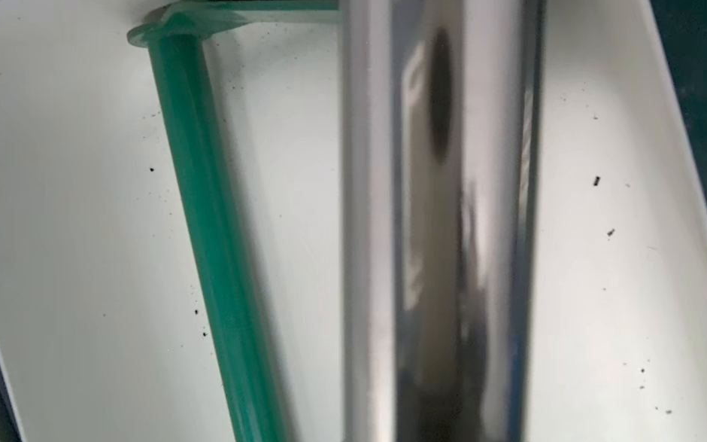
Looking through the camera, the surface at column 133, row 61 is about 25.2 cm away.
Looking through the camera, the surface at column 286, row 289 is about 24.8 cm away.
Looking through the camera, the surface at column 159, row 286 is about 28.0 cm away.
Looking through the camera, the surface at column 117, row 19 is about 21.9 cm away.
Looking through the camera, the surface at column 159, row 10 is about 21.5 cm away.
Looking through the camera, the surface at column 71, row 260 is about 24.9 cm away.
